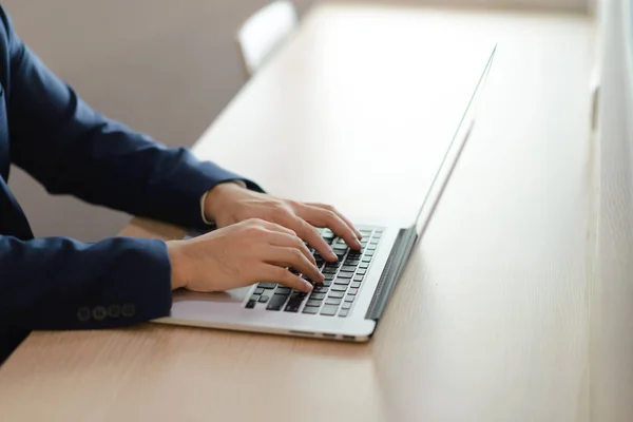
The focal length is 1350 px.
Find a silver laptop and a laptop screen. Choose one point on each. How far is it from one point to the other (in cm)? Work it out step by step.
Silver laptop: at (345, 277), depth ≈ 149.6 cm
Laptop screen: at (452, 153), depth ≈ 180.6 cm
Offset in the image plane ≈ 21.2 cm
Depth offset = 180.6 - 149.6 = 31.0 cm
Total distance = √(offset in the image plane² + depth offset²) = √(21.2² + 31.0²) = 37.6 cm
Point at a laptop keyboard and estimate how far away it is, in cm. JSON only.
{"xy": [332, 284], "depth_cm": 148.8}
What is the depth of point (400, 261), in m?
1.525
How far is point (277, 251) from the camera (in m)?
1.487
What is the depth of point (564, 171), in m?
1.736
